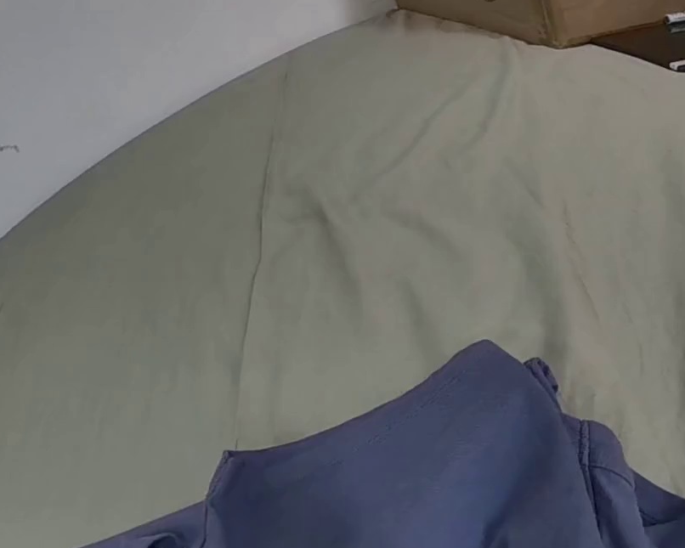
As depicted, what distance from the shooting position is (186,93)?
1022 millimetres

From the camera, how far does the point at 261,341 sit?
0.321m

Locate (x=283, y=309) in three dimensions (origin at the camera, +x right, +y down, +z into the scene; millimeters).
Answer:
(-41, 24, 337)

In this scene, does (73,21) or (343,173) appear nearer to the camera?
(343,173)

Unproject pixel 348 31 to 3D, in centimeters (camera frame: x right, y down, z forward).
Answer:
(1.4, -52.8, 97.7)

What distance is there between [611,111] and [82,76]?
3.312 feet

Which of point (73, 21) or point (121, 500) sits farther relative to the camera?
point (73, 21)

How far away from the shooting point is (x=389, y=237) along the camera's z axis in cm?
35.3

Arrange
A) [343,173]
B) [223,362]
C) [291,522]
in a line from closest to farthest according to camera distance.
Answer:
[291,522] < [223,362] < [343,173]

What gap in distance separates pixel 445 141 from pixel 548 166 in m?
0.108

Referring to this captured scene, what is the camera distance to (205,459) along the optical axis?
0.864 feet

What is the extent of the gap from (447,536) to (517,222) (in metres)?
0.225

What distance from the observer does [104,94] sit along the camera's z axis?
3.170 ft

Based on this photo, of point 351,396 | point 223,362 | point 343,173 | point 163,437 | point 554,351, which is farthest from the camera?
point 343,173

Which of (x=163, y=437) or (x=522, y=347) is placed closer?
(x=522, y=347)

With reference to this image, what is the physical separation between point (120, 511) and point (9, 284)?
0.628m

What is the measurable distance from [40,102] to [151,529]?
1.050 meters

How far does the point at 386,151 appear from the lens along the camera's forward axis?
0.460 m

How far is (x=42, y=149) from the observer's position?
97.7 centimetres

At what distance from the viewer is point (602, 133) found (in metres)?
0.369

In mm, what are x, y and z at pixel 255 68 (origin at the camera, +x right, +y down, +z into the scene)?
(-186, -464, 1020)

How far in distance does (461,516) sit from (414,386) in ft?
0.309

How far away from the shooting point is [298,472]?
0.708ft
